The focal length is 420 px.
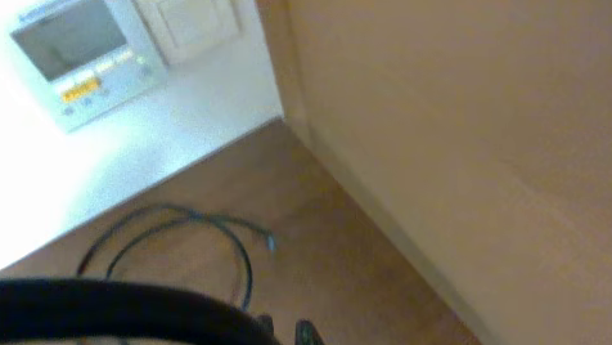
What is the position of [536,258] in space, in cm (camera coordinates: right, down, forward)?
(14.0, 5.2, 25.6)

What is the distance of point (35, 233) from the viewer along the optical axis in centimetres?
49.0

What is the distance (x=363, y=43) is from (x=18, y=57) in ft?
0.98

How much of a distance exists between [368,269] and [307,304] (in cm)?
7.2

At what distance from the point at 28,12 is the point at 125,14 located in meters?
0.08

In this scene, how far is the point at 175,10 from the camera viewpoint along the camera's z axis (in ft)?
1.33

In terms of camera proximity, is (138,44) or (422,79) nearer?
(422,79)

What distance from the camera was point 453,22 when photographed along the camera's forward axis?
0.23 m

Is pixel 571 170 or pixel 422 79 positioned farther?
pixel 422 79

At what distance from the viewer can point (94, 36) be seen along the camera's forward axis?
377 millimetres

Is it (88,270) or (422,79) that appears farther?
(88,270)

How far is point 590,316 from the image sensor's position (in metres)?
0.24

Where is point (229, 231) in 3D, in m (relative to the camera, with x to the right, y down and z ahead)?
(-0.089, 0.068, 0.482)

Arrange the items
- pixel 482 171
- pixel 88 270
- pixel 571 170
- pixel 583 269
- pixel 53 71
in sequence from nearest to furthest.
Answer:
pixel 571 170, pixel 583 269, pixel 482 171, pixel 53 71, pixel 88 270

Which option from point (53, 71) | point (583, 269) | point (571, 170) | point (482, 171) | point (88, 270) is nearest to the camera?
point (571, 170)

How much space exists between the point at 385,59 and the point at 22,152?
0.37m

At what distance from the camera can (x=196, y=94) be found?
19.32 inches

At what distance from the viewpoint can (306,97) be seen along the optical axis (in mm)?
498

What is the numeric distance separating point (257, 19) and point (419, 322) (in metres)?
0.36

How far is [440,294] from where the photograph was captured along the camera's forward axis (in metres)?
0.40

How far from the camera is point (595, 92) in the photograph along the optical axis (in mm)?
176

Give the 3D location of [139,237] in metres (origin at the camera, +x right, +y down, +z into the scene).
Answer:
(-0.201, 0.079, 0.492)

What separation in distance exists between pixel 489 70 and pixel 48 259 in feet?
1.70
